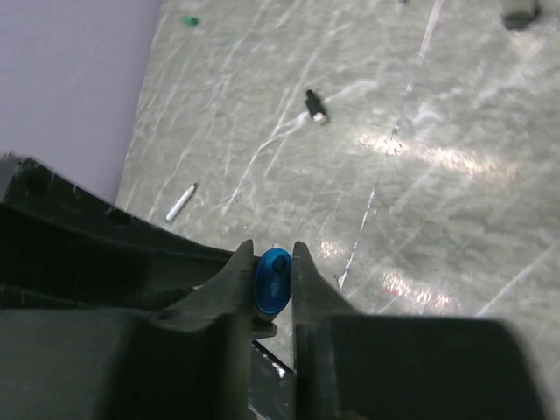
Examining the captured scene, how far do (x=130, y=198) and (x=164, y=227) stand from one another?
0.433 ft

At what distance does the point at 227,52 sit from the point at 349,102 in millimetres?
224

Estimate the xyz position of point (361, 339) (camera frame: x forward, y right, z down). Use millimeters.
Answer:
(33, 7, 12)

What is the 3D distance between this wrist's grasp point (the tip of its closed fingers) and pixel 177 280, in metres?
0.05

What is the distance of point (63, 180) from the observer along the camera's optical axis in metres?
0.13

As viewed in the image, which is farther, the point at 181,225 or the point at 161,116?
the point at 161,116

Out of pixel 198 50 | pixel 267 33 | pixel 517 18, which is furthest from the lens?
pixel 198 50

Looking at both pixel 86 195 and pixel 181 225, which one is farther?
pixel 181 225

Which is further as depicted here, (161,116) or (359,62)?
(161,116)

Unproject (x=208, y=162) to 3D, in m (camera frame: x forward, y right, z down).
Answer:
(0.488, -0.111, -0.066)

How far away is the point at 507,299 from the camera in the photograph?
0.25 m

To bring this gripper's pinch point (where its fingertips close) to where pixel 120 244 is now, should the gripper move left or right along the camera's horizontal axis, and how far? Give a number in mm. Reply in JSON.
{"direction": "left", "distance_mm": 64}

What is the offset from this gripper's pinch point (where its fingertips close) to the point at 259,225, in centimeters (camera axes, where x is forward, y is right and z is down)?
(26.8, -2.8, 0.1)

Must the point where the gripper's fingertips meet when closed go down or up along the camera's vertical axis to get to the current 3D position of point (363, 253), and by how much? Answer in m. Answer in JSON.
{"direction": "down", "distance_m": 0.024}

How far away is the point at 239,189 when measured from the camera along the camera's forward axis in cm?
44.4

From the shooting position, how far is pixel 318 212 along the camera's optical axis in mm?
364

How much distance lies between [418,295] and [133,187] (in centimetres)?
52.5

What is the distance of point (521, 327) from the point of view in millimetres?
246

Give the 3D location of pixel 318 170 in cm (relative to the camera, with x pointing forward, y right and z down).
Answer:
(36.8, 3.4, -4.1)

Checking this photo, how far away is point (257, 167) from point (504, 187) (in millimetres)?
264

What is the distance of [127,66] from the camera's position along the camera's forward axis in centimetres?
62.8

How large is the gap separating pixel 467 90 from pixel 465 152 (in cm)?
5.1

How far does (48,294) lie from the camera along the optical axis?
119mm

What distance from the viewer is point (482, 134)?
27.1cm

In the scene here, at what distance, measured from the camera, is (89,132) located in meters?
0.62

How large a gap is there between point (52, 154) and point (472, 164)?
2.099 ft

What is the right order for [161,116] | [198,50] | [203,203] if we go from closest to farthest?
[203,203], [198,50], [161,116]
